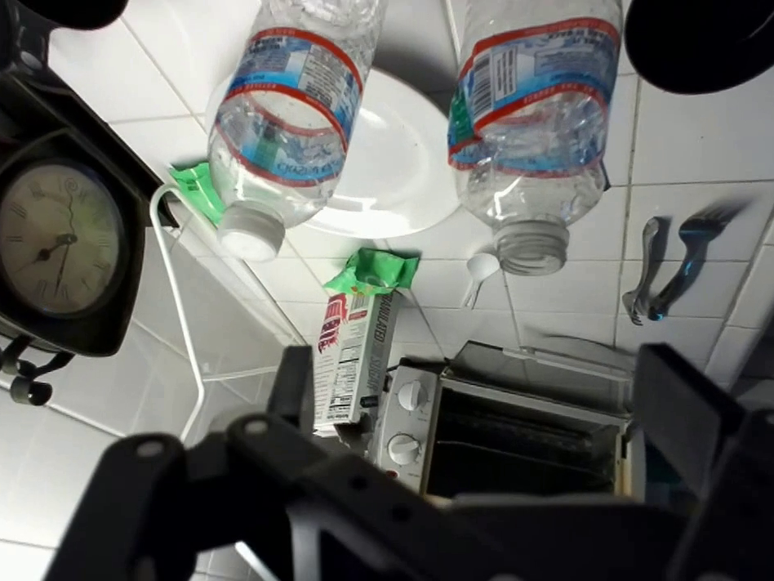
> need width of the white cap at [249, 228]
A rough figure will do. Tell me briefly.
To fit around the white cap at [249, 228], the fingers should spread 3 centimeters.
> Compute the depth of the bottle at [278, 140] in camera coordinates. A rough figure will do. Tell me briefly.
Along the camera's viewing axis, the bottle at [278, 140] is 26 centimeters out.
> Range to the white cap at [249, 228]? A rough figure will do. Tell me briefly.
In this image, the depth of the white cap at [249, 228] is roughly 25 centimeters.
